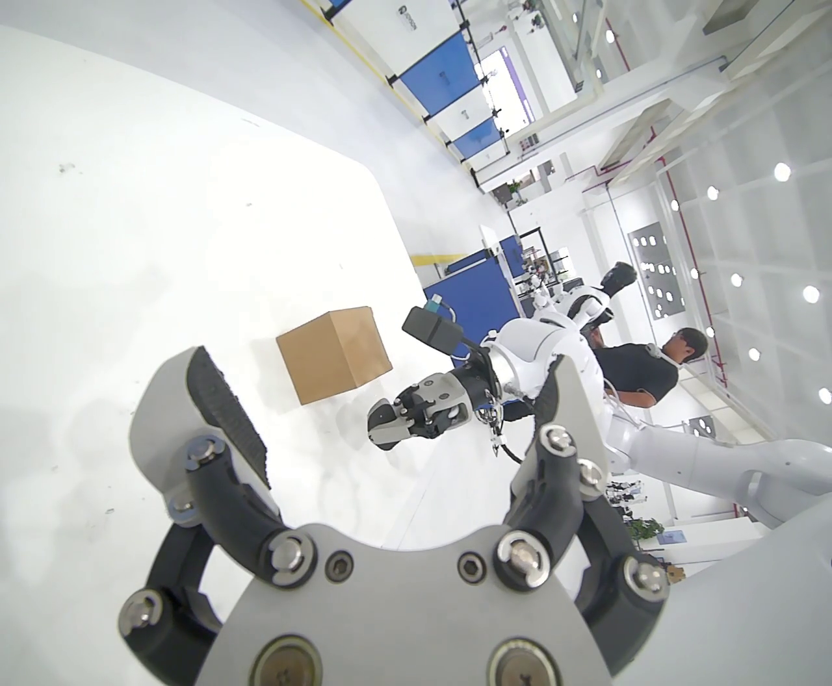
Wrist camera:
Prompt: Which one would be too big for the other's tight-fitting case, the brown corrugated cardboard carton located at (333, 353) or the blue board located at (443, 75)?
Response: the blue board

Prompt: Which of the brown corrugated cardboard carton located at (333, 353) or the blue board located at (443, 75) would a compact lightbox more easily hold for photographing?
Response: the brown corrugated cardboard carton

